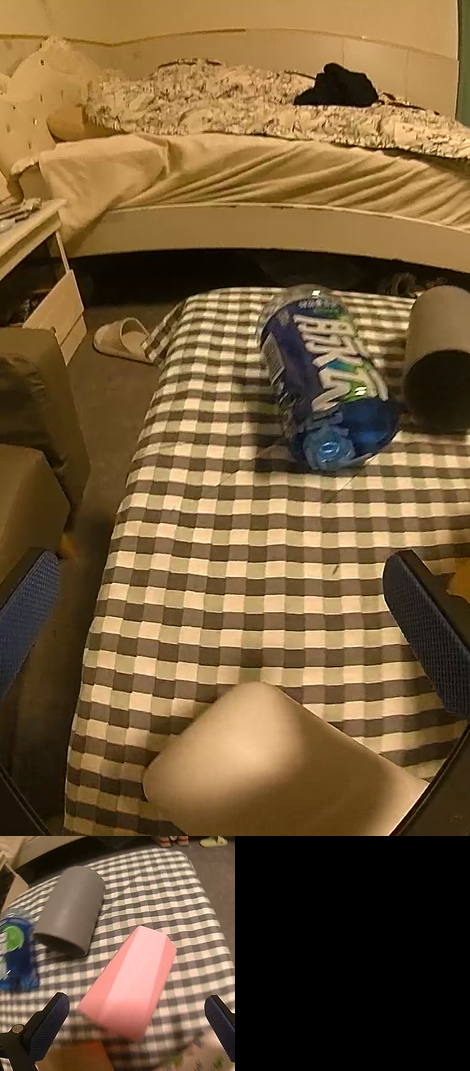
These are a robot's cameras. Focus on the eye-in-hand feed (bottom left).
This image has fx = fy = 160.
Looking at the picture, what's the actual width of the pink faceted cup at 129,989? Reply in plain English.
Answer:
The real width of the pink faceted cup at 129,989 is roughly 5.2 cm.
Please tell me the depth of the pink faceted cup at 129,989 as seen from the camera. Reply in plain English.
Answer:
In this image, the depth of the pink faceted cup at 129,989 is roughly 12.2 cm.
